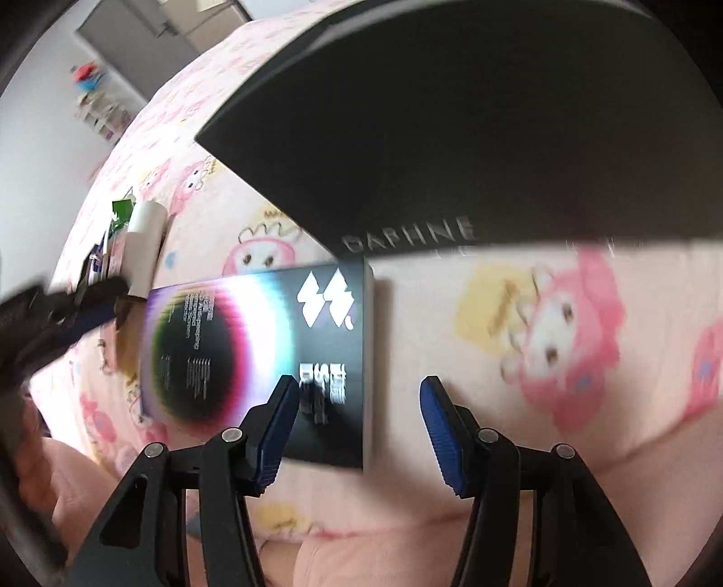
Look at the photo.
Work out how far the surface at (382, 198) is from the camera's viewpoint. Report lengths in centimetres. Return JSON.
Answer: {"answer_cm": 11.7}
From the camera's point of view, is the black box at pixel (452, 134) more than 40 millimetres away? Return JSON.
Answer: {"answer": true}
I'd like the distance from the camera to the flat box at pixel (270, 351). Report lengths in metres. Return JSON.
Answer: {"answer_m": 0.134}
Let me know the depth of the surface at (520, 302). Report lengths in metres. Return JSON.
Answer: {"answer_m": 0.126}
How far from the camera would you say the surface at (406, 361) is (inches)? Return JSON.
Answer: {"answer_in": 5.7}
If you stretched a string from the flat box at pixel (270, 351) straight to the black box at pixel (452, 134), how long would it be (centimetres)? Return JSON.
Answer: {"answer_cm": 12.4}
